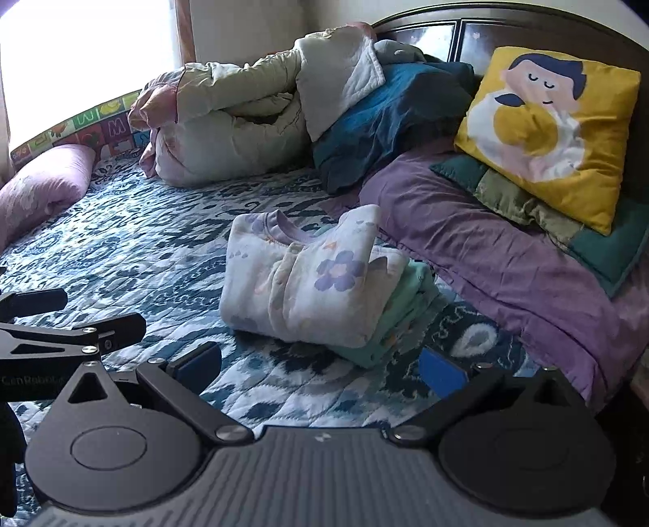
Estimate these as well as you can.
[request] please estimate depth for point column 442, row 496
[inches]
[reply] About 1.4 in.
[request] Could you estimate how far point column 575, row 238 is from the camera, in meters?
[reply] About 0.344 m.
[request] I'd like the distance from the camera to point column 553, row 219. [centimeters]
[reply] About 38.7 cm.
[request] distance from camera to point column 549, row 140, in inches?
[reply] About 14.6 in.
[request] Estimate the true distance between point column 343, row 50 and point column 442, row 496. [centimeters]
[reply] About 94.3 cm.
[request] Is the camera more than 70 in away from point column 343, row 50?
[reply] No.
